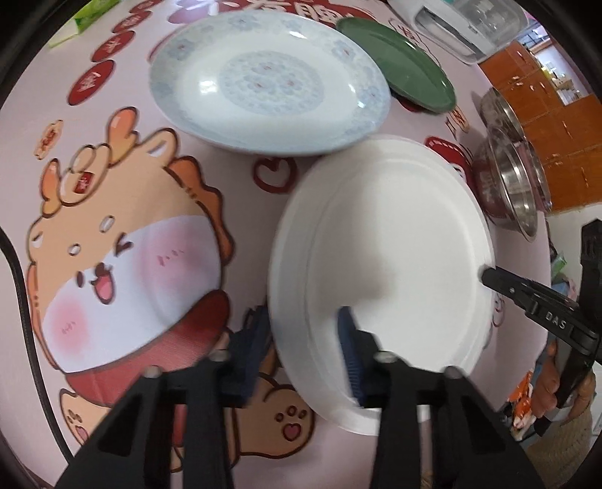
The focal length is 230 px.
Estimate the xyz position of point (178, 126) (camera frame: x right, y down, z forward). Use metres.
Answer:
(-0.063, -0.067, 0.095)

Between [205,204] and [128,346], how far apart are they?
10.0 cm

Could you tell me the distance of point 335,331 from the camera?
0.13m

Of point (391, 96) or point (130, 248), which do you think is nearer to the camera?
point (130, 248)

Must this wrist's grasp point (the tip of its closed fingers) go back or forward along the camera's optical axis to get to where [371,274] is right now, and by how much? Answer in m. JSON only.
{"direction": "forward", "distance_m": 0.019}

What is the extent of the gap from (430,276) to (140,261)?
0.21m

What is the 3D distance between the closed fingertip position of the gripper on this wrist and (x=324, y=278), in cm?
2.7

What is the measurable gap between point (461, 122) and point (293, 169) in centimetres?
27.8

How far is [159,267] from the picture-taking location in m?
0.12

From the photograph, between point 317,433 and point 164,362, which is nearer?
point 164,362

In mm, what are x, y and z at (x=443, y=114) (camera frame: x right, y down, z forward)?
(182, -177, 211)

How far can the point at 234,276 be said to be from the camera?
0.417ft

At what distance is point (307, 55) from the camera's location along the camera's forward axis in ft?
0.49

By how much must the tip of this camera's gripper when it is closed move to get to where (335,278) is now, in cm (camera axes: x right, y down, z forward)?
(2.2, -2.0, 1.0)

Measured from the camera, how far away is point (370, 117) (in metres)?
0.14

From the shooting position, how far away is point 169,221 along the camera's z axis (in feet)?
0.39

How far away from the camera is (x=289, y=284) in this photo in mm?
119

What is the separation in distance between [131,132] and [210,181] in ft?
0.25

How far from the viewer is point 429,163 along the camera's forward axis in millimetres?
161

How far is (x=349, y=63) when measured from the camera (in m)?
0.15

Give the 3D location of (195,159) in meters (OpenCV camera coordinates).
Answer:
(-0.065, -0.060, 0.126)

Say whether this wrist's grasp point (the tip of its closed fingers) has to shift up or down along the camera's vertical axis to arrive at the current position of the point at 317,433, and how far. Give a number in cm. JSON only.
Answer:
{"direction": "down", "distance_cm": 9.3}

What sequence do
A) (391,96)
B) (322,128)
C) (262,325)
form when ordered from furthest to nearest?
(391,96), (322,128), (262,325)

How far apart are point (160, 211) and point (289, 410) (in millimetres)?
148

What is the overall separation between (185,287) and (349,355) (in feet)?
0.30

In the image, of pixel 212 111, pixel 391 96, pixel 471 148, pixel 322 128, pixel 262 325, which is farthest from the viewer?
pixel 471 148

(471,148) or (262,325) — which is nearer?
(262,325)
